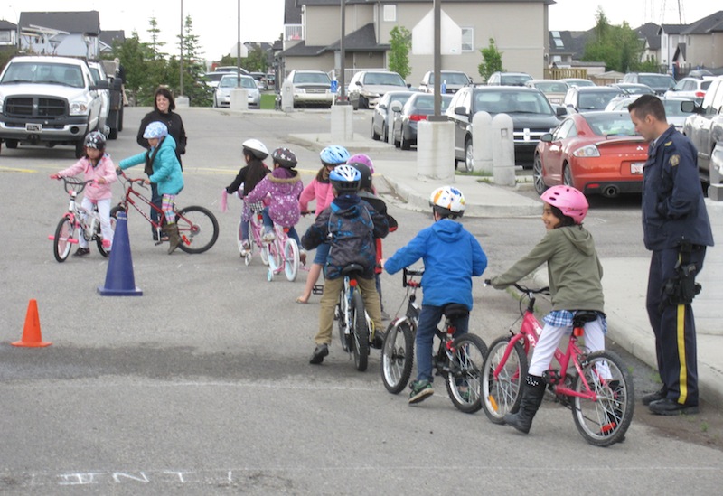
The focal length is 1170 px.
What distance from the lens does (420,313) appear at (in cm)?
770

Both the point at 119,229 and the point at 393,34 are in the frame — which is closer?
the point at 119,229

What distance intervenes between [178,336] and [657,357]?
3873 mm

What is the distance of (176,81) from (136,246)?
4820 cm

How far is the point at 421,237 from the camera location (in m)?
7.62

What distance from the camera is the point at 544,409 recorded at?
771 cm

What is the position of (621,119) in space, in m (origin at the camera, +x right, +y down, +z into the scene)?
(4.18, -2.07, 18.89)

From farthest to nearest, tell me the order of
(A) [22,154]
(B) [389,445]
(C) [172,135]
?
1. (A) [22,154]
2. (C) [172,135]
3. (B) [389,445]

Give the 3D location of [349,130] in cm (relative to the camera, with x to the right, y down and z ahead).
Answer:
(-32, -308, 3081)

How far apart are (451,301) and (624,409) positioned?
1401mm

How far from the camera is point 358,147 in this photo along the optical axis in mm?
29094

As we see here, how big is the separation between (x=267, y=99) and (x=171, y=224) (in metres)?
52.2

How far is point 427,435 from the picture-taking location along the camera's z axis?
271 inches

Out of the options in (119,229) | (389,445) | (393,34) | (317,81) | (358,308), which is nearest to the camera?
(389,445)

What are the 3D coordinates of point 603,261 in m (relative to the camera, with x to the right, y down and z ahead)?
(2.67, 0.15, 12.98)

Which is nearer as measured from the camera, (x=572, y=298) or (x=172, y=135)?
(x=572, y=298)

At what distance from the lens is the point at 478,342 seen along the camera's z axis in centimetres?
725

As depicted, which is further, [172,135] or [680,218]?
[172,135]

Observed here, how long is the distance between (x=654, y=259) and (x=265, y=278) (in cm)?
546

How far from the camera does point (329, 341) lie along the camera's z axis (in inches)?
340

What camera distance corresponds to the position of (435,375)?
7.91 meters

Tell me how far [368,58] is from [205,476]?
71559mm

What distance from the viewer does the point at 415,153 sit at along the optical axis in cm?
2911
